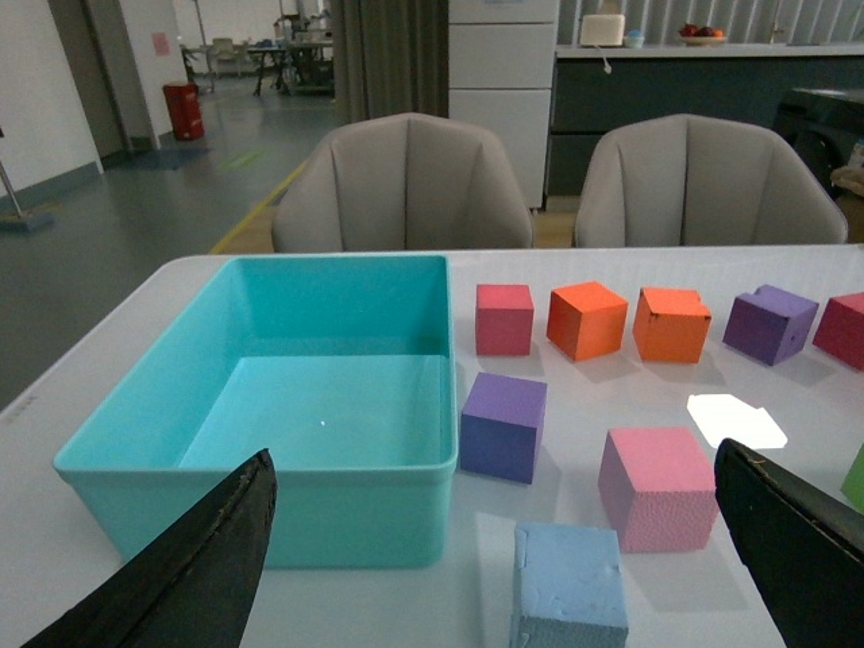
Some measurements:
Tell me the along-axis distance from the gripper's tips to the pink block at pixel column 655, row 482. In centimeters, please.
Approximately 17.3 centimeters.

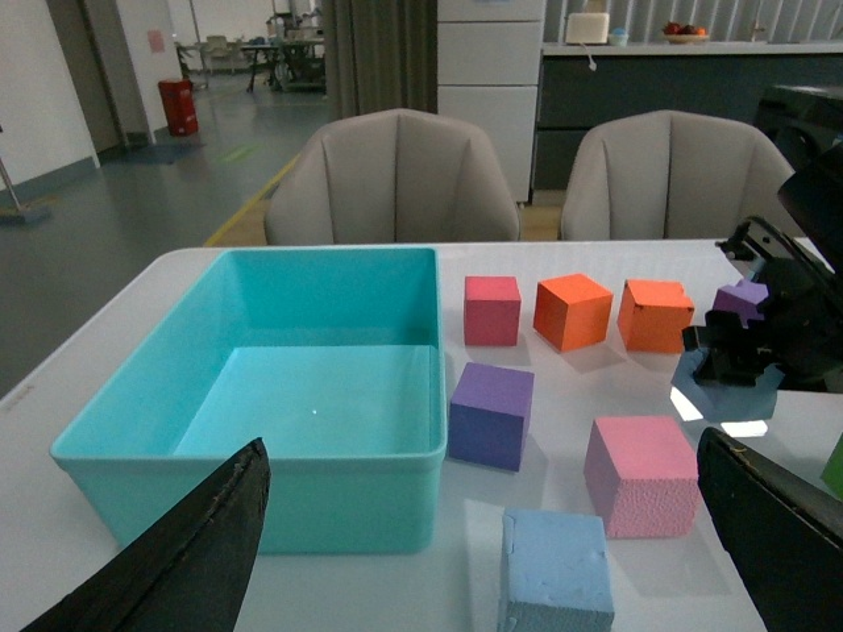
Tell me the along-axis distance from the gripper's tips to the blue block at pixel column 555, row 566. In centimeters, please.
Approximately 10.4 centimeters.

